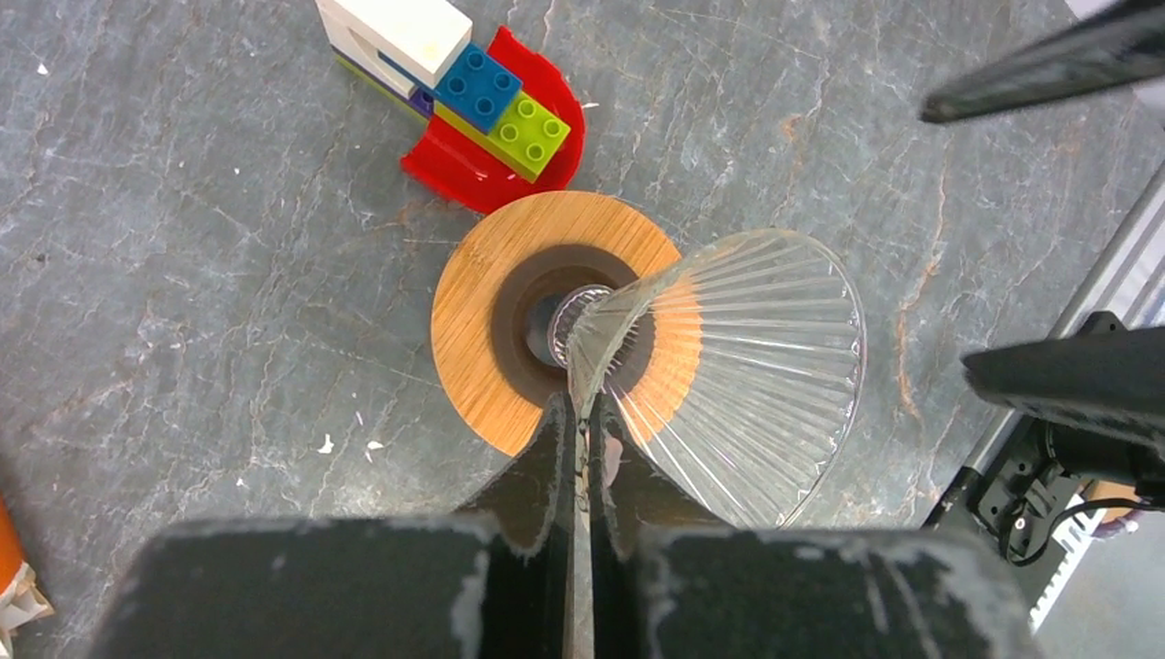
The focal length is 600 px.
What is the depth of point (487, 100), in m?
0.290
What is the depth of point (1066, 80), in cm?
8.8
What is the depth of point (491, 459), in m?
0.348
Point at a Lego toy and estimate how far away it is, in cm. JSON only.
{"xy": [524, 140], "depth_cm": 30.6}
